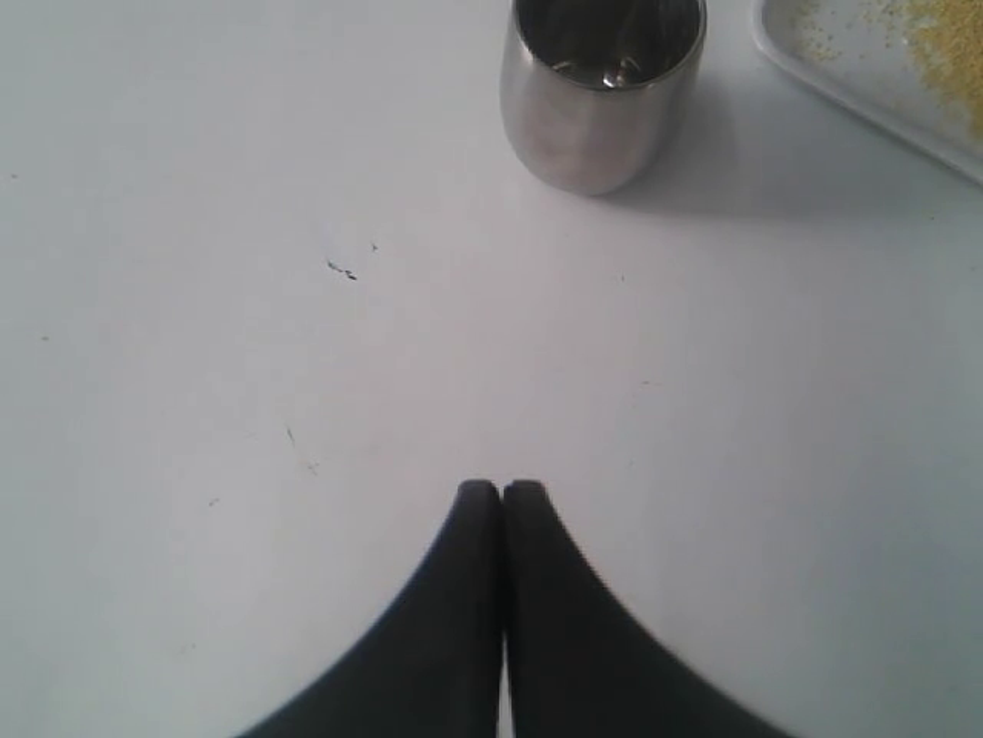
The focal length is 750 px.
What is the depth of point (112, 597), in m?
0.264
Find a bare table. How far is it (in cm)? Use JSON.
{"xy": [231, 308], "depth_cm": 30.7}
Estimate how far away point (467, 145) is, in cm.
34.1
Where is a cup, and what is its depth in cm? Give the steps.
Position in the image: (601, 94)
Opposite edges: (501, 98), (682, 98)
Apparent span = 682 - 501 = 181 px
Real span: about 6.7 cm
Depth = focal length * real span / apparent span = 750 * 6.7 / 181 = 27.8 cm
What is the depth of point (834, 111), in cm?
35.0
